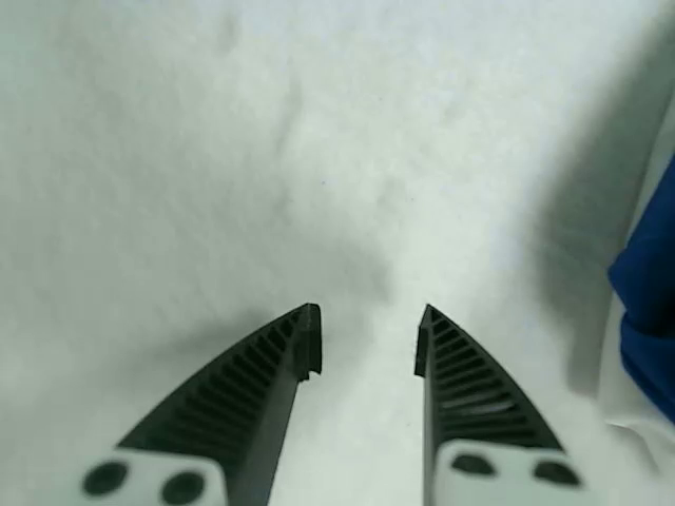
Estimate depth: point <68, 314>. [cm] 12.2
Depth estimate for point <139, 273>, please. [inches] 4.9
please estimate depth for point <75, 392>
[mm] 122
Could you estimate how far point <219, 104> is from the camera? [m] 0.130
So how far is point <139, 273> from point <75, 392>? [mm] 34
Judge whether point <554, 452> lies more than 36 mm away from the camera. Yes.
